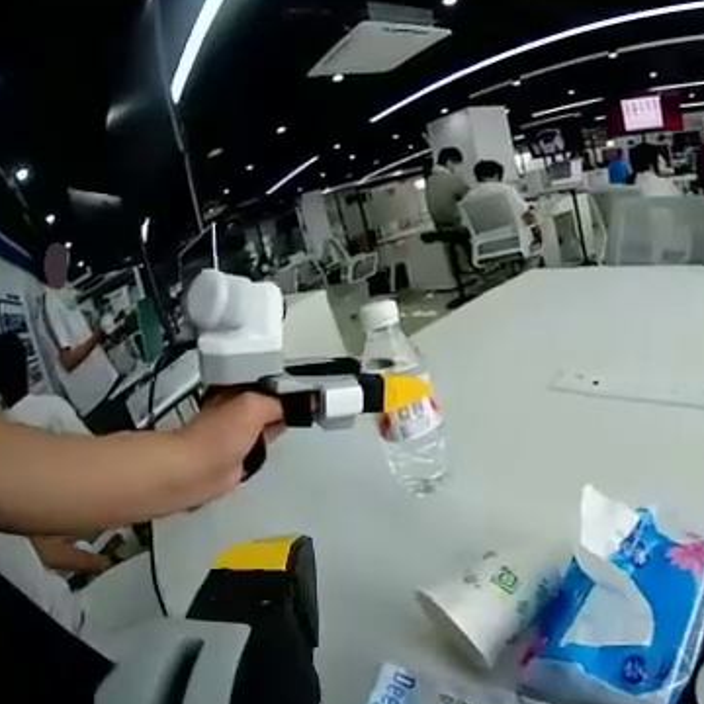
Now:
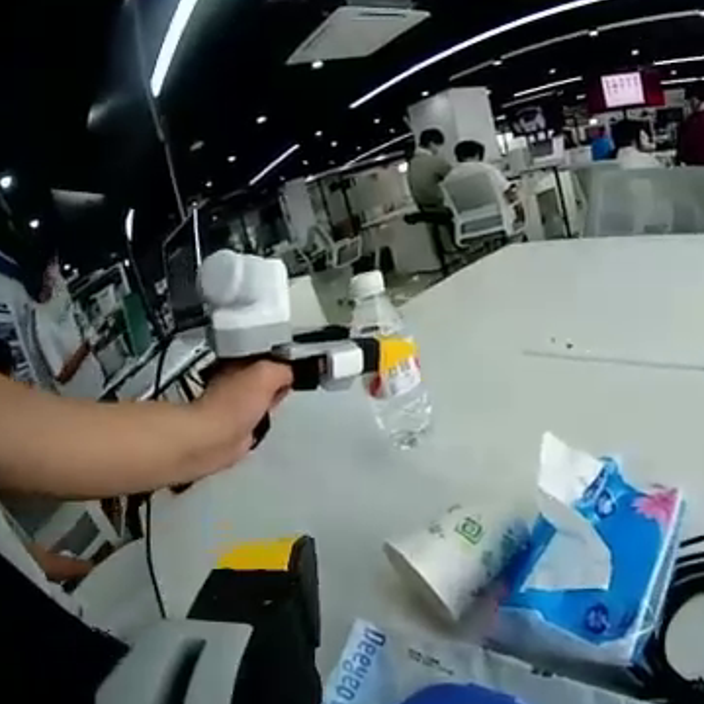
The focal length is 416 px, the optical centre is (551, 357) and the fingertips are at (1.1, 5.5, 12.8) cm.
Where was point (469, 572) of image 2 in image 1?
[505, 621]
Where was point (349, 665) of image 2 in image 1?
out of view
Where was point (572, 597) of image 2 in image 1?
[612, 650]
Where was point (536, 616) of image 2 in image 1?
[576, 669]
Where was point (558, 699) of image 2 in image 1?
out of view
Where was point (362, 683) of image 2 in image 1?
out of view
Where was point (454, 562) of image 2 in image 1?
[490, 611]
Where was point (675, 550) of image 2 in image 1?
out of view
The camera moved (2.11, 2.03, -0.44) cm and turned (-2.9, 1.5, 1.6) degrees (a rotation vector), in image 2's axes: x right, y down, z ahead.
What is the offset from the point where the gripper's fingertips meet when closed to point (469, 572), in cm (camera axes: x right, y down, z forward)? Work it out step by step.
Match in image 1: (505, 621)
Lens distortion: too large to triangulate
Depth: about 23.1 cm
Right of the camera: about -5.1 cm
Down from the camera: about 13.4 cm
Offset = (right, down, depth) - fingertips = (-5.1, 13.4, 23.1) - (1.1, 5.5, 12.8) = (-6.2, 7.9, 10.3) cm
Between the fingers? no
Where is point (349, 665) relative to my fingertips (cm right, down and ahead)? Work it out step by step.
Match in image 1: out of view, so can't triangulate
Depth: about 19.2 cm
Right of the camera: about -13.4 cm
Down from the camera: about 20.4 cm
Offset = (right, down, depth) - fingertips = (-13.4, 20.4, 19.2) - (1.1, 5.5, 12.8) = (-14.5, 14.9, 6.4) cm
Between the fingers? no
